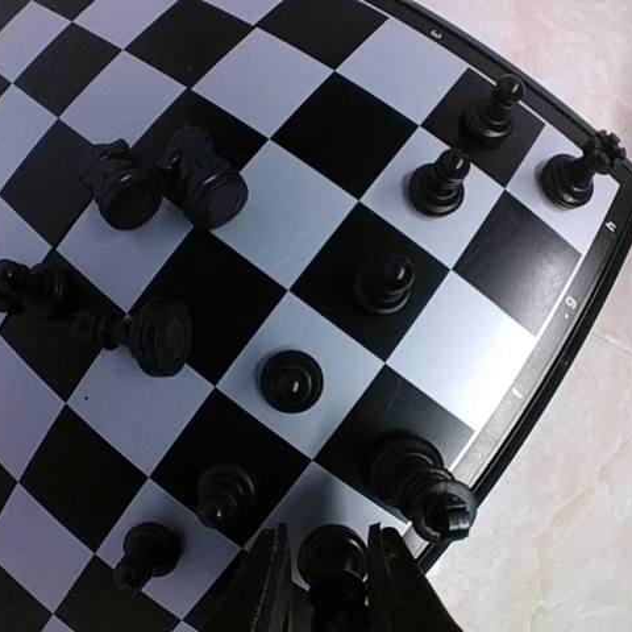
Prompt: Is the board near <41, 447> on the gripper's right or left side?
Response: left

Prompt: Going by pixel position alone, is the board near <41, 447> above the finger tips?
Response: yes

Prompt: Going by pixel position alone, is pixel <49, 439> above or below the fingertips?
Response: above

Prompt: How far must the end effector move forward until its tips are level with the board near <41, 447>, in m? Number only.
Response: 0.024

